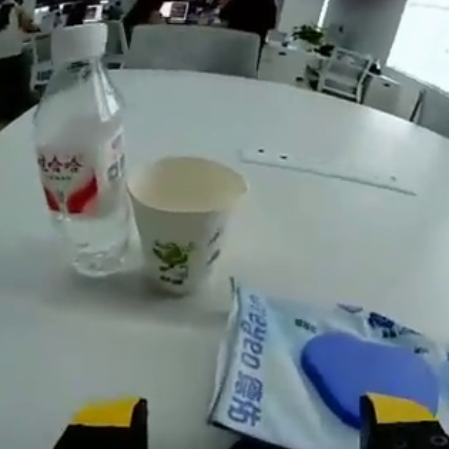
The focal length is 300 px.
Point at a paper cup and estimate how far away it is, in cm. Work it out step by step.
Position in the image: (183, 195)
Edge pixels: (149, 277), (198, 159)
Apparent span = sqrt((198 - 149)^2 + (277 - 159)^2) = 128 px
True span ≈ 8.9 cm
Distance from the camera = focal length * true span / apparent span = 300 * 8.9 / 128 = 20.9 cm
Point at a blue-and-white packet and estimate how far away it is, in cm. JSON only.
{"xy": [265, 399], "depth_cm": 13.8}
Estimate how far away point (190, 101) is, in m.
0.530
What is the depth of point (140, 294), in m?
0.209
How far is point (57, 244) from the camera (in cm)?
22.3
